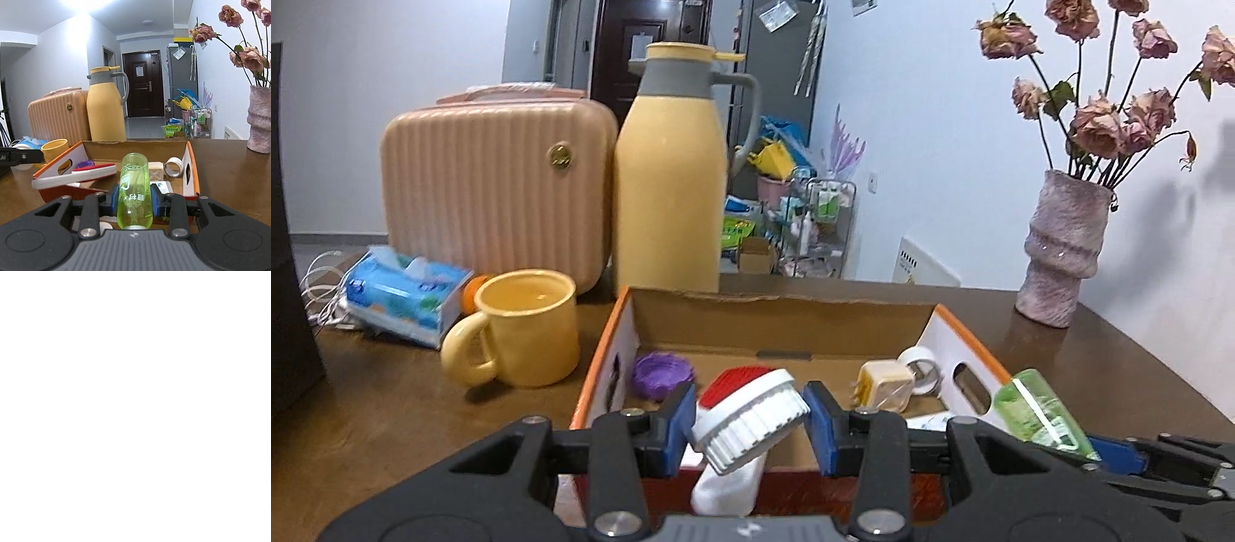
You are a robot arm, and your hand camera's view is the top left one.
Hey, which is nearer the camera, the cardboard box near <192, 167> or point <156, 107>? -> Going with the cardboard box near <192, 167>.
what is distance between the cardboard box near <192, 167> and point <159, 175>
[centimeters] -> I get 8.5 cm.
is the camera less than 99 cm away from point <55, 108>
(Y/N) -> Y
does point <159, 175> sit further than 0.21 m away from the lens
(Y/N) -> Y
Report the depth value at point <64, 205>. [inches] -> 2.9 in, roughly.
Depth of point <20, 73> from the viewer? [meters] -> Around 2.918 m.
